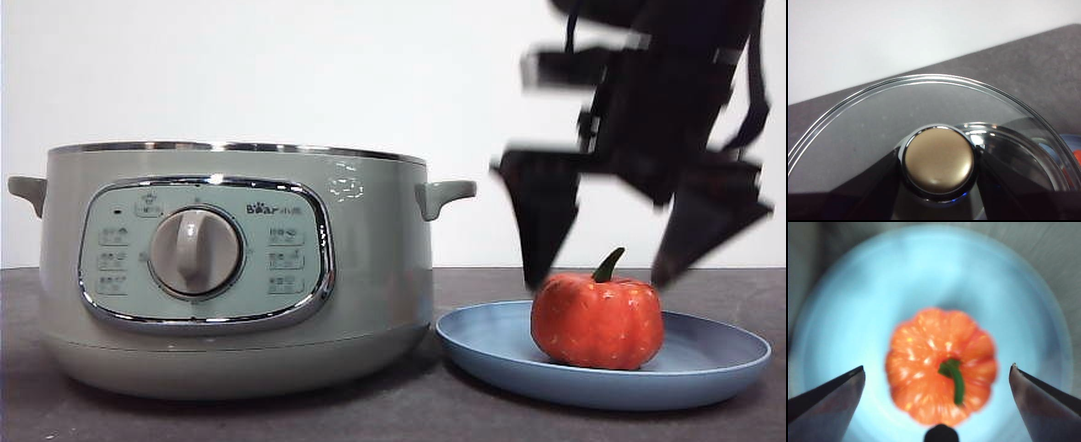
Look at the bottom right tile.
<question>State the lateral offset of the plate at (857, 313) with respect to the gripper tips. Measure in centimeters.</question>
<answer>left 6.7</answer>
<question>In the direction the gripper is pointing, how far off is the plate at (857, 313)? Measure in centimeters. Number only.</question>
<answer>5.1</answer>
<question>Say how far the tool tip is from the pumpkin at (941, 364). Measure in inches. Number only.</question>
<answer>0.6</answer>
